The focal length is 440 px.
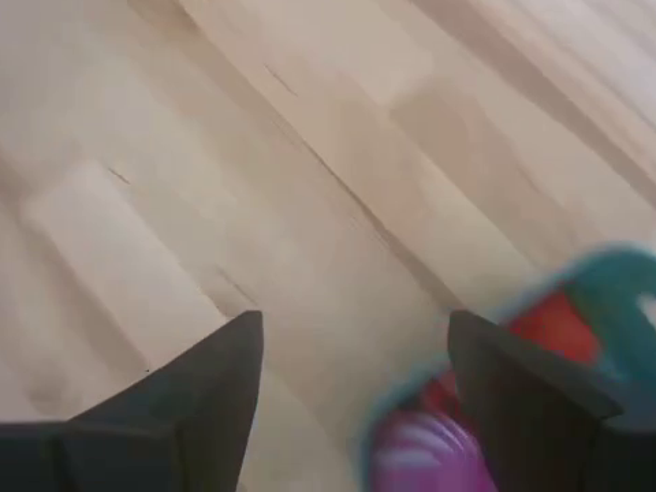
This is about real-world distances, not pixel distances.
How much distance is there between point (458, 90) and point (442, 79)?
0.011 metres

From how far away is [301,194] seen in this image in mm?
236

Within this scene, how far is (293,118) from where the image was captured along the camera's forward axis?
0.802ft

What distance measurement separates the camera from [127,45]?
0.243m

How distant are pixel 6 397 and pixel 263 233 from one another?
0.469 ft

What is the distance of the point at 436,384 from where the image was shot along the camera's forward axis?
0.215 m

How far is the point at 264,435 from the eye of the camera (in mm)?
210

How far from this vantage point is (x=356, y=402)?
0.217 m

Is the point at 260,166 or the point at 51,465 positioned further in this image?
the point at 260,166

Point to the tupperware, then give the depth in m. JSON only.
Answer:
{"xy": [632, 315], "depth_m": 0.201}

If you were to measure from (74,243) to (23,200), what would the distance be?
0.035 m

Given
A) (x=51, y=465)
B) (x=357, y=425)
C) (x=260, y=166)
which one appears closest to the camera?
(x=51, y=465)

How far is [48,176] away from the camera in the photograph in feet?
0.735

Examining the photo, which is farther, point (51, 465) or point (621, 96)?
point (621, 96)

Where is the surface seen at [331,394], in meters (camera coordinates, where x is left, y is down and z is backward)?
(-0.002, 0.073, -0.217)

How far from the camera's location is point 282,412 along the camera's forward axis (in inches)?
8.38

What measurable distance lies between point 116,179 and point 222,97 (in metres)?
0.072

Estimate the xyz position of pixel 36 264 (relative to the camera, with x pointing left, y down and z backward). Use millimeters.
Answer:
(145, 9, -215)
